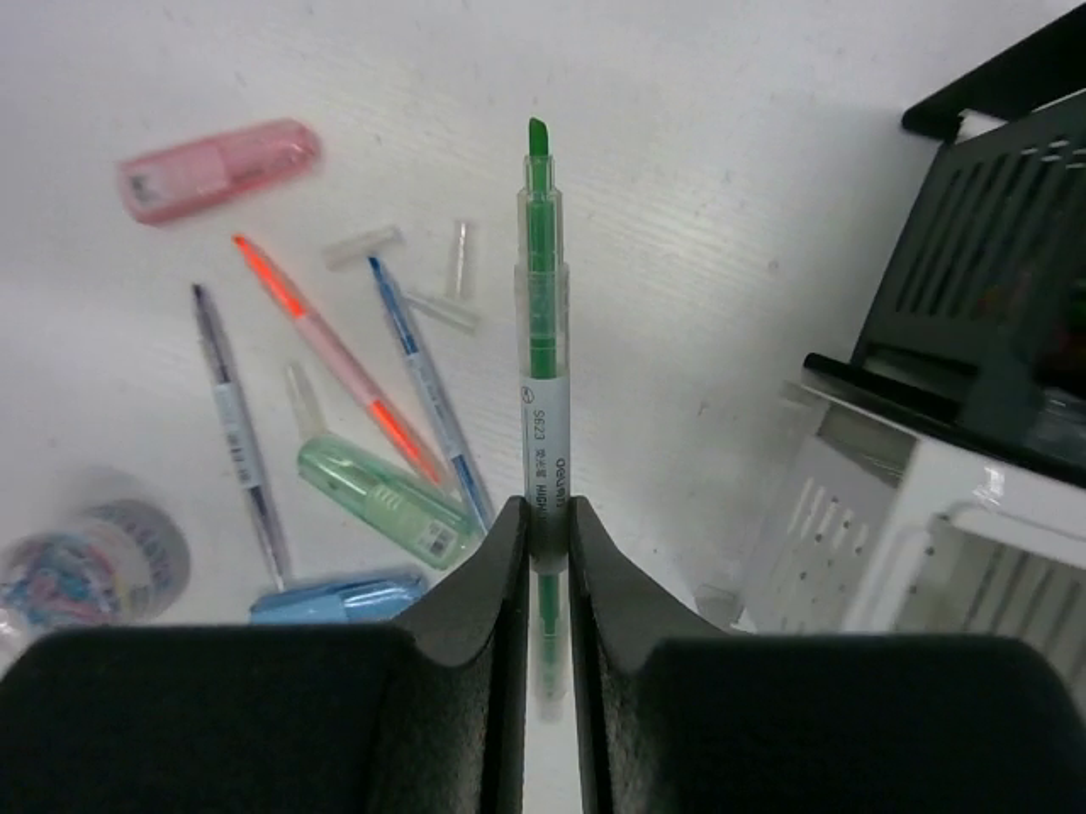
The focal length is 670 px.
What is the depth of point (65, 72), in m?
0.28
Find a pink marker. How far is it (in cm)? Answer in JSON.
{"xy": [175, 182], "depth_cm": 27.3}
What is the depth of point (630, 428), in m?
0.29
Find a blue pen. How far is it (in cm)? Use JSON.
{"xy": [431, 394], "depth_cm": 28.9}
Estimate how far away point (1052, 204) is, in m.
0.16
